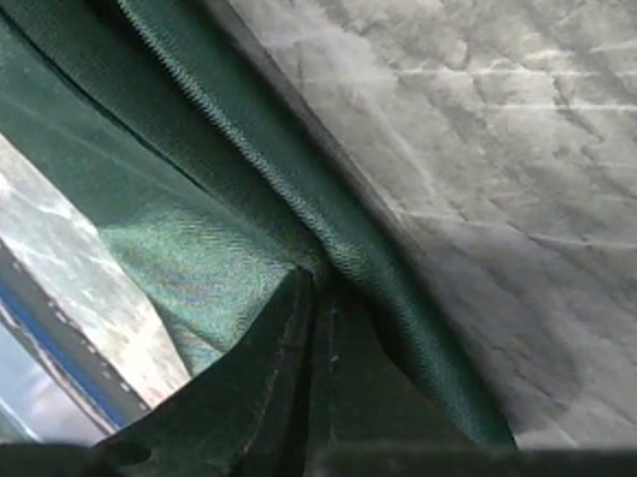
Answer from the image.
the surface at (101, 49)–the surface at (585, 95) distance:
3.0 inches
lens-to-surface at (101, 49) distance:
5.1 inches
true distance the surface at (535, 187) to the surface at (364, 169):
1.2 inches
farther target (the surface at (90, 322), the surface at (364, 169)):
the surface at (90, 322)
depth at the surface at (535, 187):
4.0 inches
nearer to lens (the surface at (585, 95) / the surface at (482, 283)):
the surface at (585, 95)
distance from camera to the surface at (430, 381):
5.3 inches
